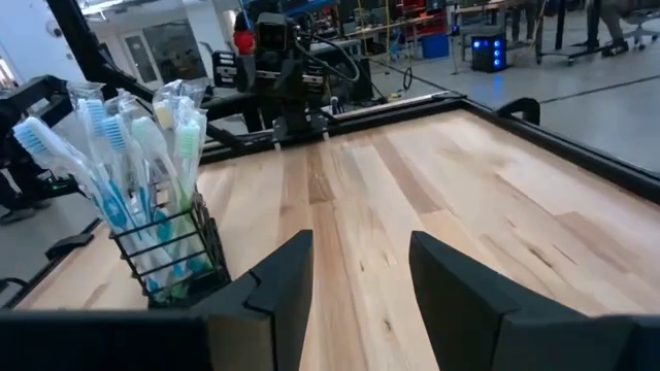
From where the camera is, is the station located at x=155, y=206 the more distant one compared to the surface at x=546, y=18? no
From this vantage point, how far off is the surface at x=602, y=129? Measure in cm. 249.4 centimeters
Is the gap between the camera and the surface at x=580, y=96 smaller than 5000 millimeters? yes
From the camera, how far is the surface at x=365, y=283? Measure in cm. 32.0 centimeters
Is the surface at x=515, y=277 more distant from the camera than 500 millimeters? no
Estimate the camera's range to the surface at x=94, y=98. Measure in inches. 10.2 inches
